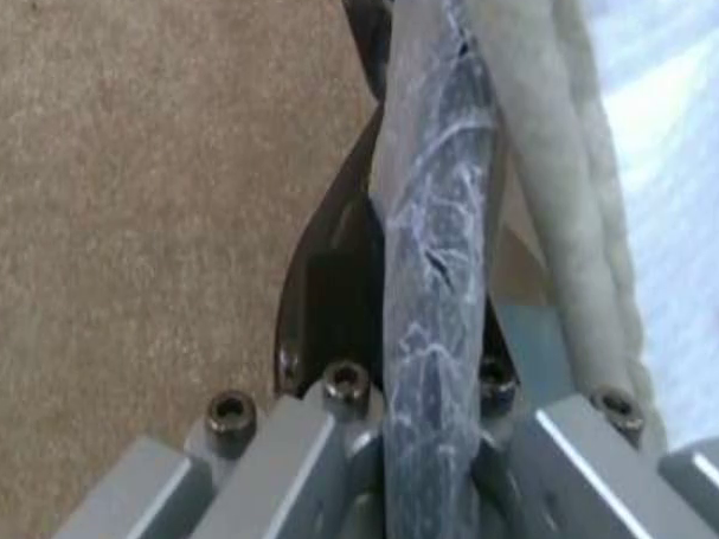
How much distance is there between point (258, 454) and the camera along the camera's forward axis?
0.084 meters

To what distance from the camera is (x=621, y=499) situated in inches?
3.03

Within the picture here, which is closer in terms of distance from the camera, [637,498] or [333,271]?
[637,498]

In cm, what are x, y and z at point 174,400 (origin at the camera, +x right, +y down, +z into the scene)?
(-12.5, 6.6, 38.8)

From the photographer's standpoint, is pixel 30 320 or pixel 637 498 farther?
pixel 30 320

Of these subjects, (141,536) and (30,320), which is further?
(30,320)

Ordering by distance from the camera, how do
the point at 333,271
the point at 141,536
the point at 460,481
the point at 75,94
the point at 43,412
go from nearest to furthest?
the point at 141,536, the point at 460,481, the point at 333,271, the point at 43,412, the point at 75,94

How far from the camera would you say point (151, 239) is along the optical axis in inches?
16.07

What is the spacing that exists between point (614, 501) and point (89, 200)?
1.319 ft

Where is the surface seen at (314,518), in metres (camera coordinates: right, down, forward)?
(-0.007, 0.027, 0.085)

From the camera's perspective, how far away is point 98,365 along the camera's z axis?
0.381 meters

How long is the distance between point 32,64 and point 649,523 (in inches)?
18.29

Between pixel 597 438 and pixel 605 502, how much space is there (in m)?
0.010

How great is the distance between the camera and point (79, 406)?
37.3cm

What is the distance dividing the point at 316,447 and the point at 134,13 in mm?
435

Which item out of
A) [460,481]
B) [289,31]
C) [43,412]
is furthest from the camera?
[289,31]

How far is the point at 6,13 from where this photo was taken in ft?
1.379

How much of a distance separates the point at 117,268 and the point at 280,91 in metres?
0.162

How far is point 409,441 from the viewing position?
97 millimetres

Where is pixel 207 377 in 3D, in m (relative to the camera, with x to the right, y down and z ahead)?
(-0.104, 0.055, 0.396)

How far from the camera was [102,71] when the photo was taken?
42.9cm

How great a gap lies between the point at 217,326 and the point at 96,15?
21.0cm

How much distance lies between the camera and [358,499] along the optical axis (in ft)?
0.328
